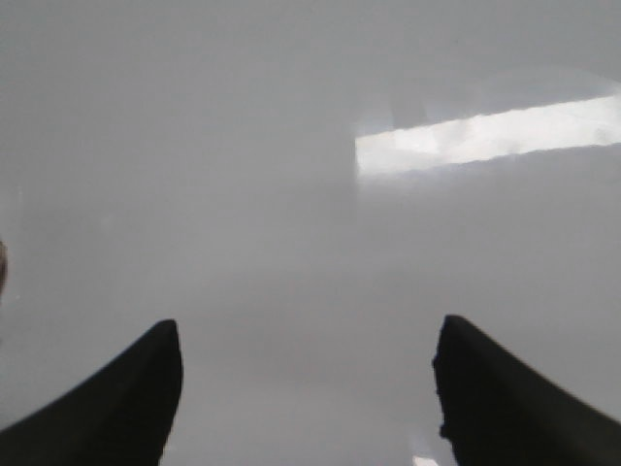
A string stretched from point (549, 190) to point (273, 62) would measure 174 mm.
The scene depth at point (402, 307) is 247 mm.
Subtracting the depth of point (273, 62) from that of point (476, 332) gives -192 mm.
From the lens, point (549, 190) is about 240 mm away.
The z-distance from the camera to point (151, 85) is 313 mm.
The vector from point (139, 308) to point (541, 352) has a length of 218 mm.
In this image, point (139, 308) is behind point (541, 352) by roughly 54 mm.
